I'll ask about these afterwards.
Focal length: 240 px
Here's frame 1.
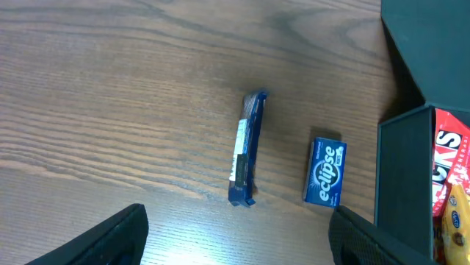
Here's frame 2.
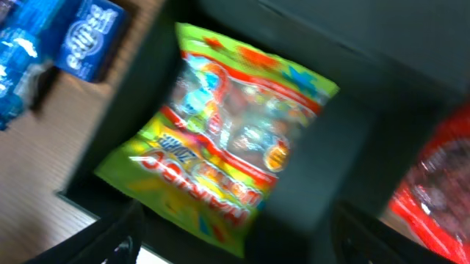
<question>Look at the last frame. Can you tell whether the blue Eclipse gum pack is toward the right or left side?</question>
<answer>left</answer>
